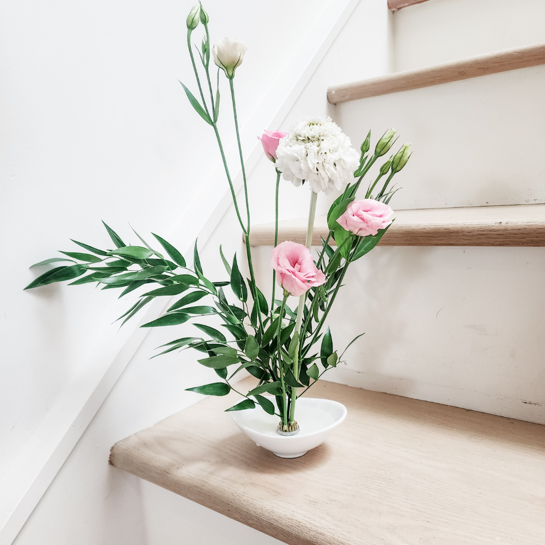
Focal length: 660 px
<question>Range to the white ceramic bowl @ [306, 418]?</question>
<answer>about 33 inches</answer>
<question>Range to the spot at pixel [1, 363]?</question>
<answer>about 29 inches</answer>
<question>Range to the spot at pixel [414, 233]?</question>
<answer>about 33 inches</answer>
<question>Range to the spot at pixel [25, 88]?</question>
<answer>about 30 inches</answer>
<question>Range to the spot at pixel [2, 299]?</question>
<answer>about 29 inches</answer>
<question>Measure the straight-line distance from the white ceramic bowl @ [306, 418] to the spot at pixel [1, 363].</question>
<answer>about 14 inches</answer>
